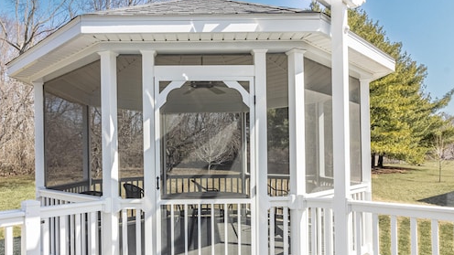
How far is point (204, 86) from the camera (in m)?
3.080
